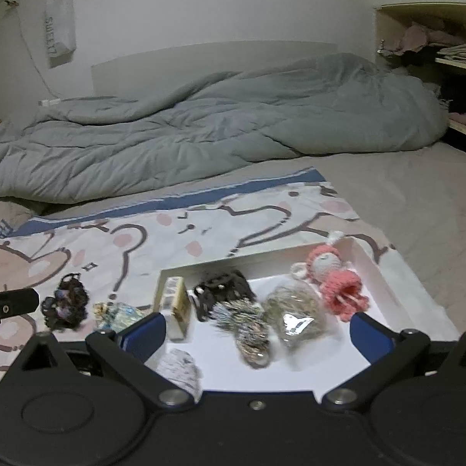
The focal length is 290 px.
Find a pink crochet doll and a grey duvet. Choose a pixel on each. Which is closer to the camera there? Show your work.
Pink crochet doll: at (340, 285), depth ≈ 35.4 cm
Grey duvet: at (73, 151), depth ≈ 73.3 cm
Compare the depths: 35.4 < 73.3
Answer: pink crochet doll
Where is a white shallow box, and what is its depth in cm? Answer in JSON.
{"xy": [330, 359], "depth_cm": 32.6}
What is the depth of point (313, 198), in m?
0.621
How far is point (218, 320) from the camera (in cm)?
36.9
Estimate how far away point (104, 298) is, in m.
0.430
